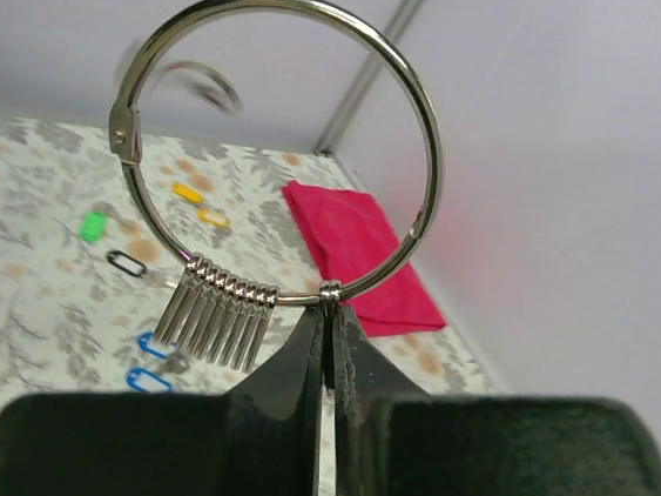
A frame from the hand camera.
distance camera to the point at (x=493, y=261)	0.757 m.
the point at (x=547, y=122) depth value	0.684 m.
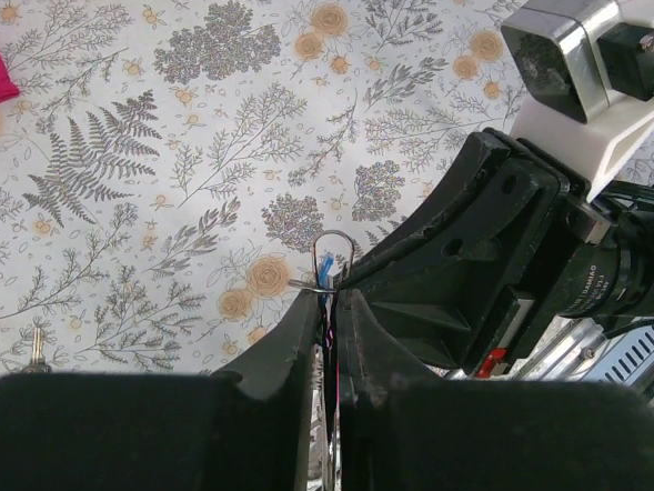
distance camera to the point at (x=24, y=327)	0.385 m.
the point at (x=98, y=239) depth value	0.405 m.
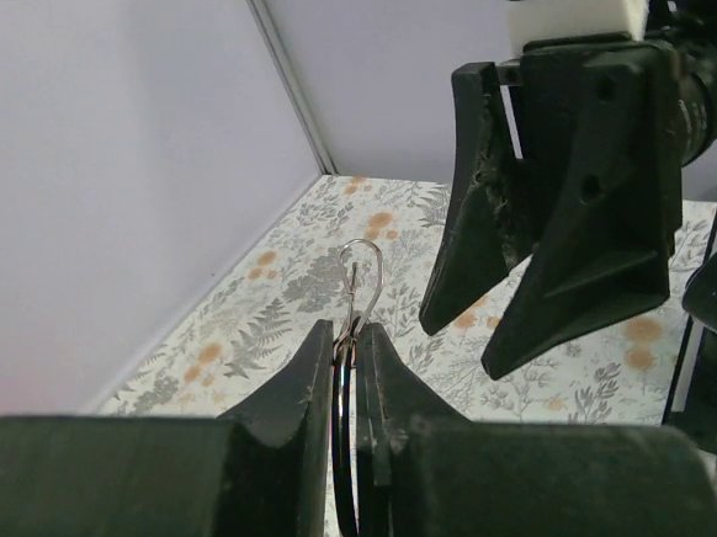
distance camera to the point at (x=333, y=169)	1.073 m.
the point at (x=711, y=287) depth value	0.394 m.
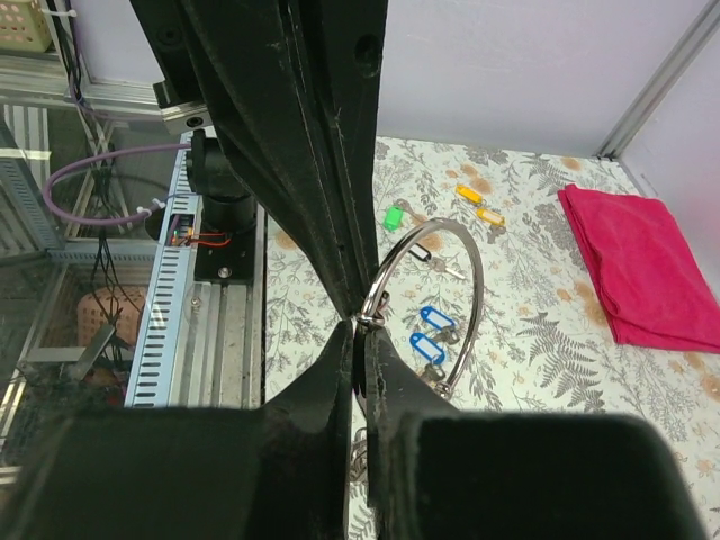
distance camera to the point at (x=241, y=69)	0.102 m.
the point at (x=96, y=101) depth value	0.696 m.
